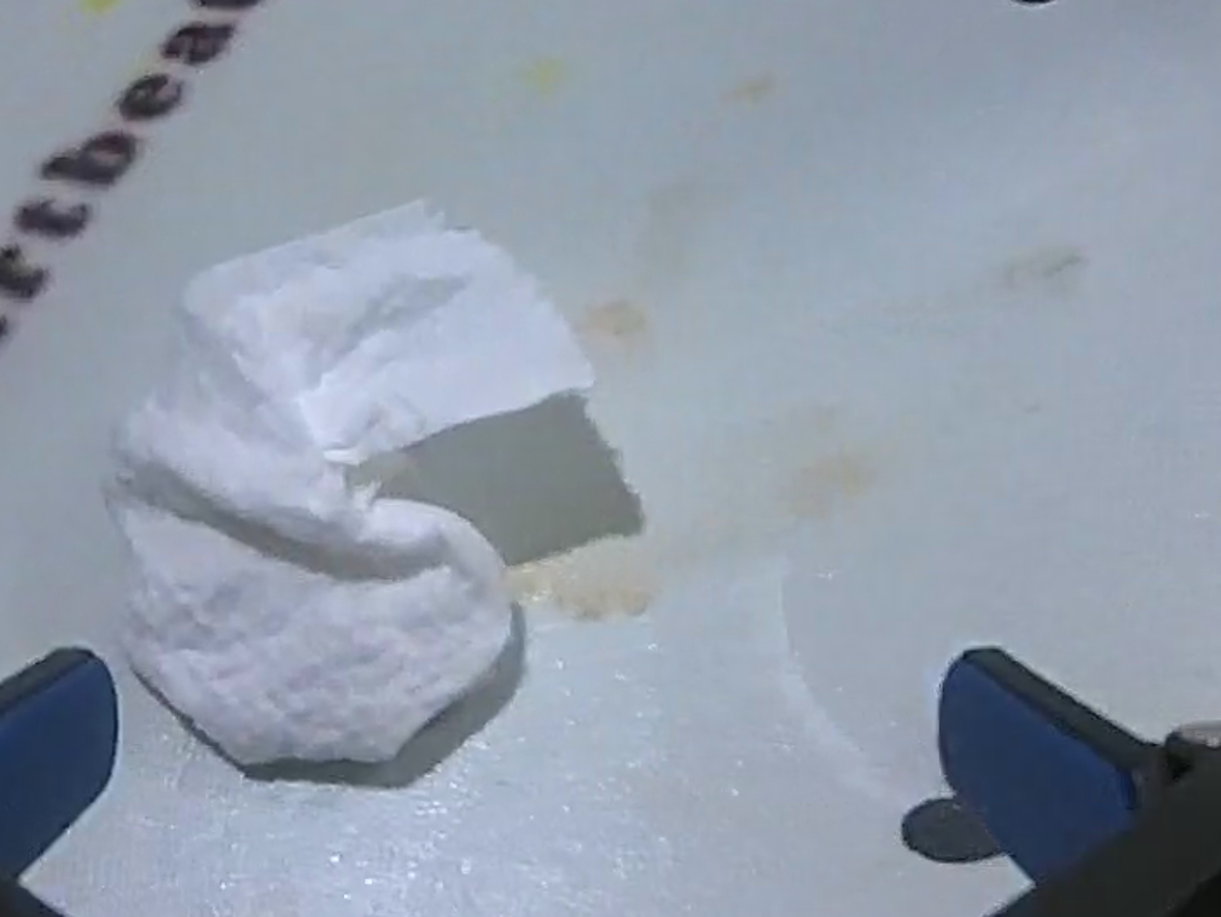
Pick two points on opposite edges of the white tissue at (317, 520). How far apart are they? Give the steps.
Actual span ~ 11.9 cm
Opposite edges: (241, 761), (419, 204)
Span in the image = sqrt((419 - 241)**2 + (761 - 204)**2) = 585 px
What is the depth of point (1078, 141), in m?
0.320
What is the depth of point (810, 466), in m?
0.266
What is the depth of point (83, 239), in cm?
32.6
